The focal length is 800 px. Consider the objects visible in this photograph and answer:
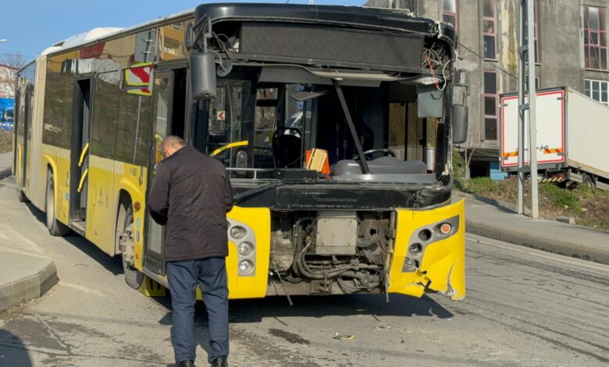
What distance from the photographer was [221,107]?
7.13 metres

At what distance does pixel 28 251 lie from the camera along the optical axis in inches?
435

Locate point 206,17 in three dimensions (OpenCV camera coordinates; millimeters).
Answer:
(-855, -1447, 6953)

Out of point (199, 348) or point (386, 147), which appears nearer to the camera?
point (199, 348)

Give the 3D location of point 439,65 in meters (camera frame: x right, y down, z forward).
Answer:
(1.34, -1.17, 7.86)

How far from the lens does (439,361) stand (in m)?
6.41

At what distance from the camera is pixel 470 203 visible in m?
22.9

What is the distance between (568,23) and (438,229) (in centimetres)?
3506

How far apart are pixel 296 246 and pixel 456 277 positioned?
5.33ft

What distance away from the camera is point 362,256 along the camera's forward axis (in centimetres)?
751

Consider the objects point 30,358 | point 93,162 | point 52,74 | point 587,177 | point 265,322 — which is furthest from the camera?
point 587,177

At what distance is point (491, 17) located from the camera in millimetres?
37625

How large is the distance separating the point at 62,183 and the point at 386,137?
6.22 meters

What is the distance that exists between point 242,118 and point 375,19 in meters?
1.58

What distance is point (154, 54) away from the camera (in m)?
8.32

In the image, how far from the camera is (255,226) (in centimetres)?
690

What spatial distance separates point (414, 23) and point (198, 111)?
7.36 feet

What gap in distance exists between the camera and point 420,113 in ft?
26.4

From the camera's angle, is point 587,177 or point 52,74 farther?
point 587,177

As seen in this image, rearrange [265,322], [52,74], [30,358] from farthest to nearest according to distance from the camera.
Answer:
[52,74]
[265,322]
[30,358]

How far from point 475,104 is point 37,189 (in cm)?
2642

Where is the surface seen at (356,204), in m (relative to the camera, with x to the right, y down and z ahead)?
(0.47, 0.19, 7.21)
